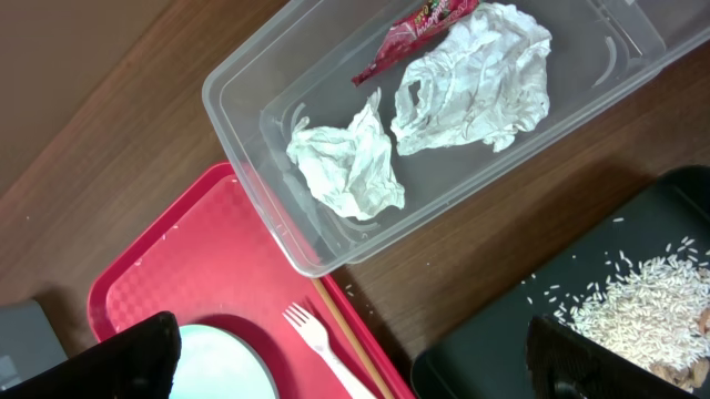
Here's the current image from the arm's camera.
Input: The fork, relative to the gripper: left side or right side? Tell me briefly.
Output: The fork is positioned to the gripper's left.
Input: What up/down adjustment of the end effector, in its own frame, centers it on the red wrapper? Answer in a sentence.
Output: In the tool frame, the up-or-down offset from the tool line to the red wrapper is 57 mm up.
Input: Would the hand remain short of the fork following a 100 mm forward move along its axis?
Output: Yep.
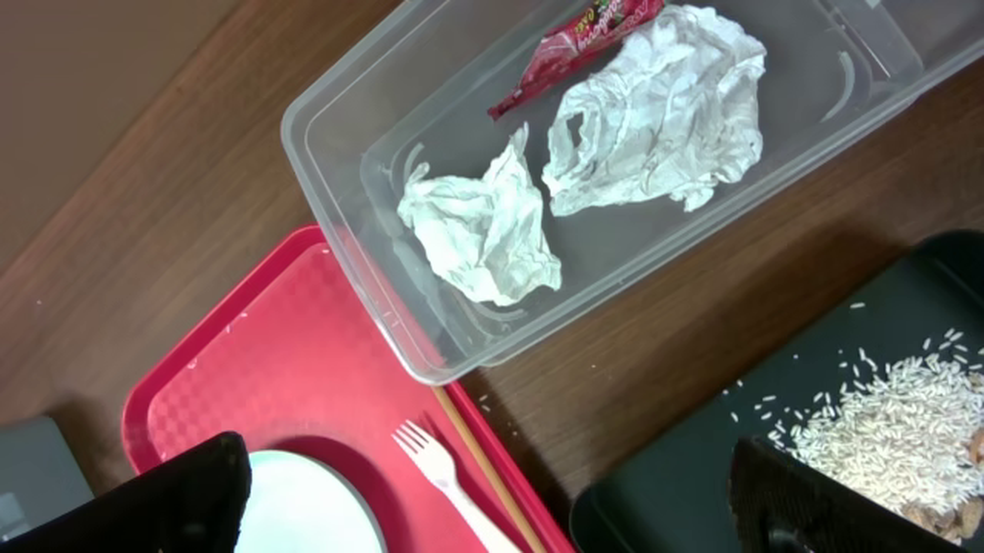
Input: The red wrapper, relative to the gripper: left side or right side? Tell me briefly.
Output: The red wrapper is positioned to the gripper's right.
Input: What up/down adjustment of the end effector, in its own frame, centers it on the red wrapper? Answer in a sentence.
Output: In the tool frame, the up-or-down offset from the tool line to the red wrapper is 73 mm up.
Input: Would the hand remain short of the fork following a 80 mm forward move along its axis?
Output: Yep.
